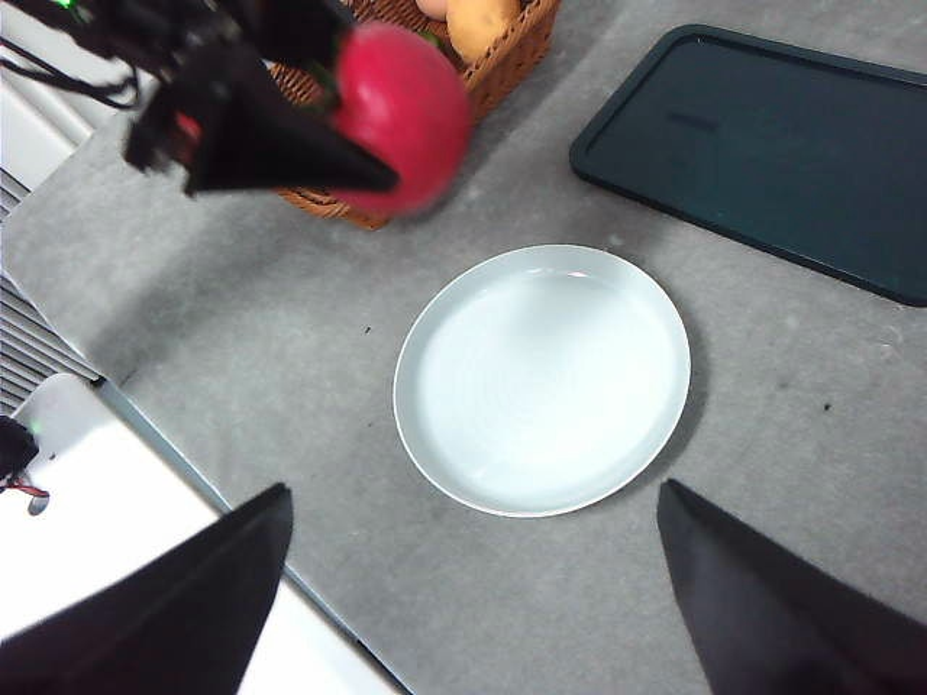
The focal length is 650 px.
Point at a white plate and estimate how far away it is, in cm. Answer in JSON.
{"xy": [542, 382], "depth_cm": 40.8}
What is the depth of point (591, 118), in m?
0.508
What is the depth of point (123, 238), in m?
0.620
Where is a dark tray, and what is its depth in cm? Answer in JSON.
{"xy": [784, 148], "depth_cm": 43.5}
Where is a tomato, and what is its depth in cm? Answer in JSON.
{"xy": [403, 109], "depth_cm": 26.5}
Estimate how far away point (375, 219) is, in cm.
50.5
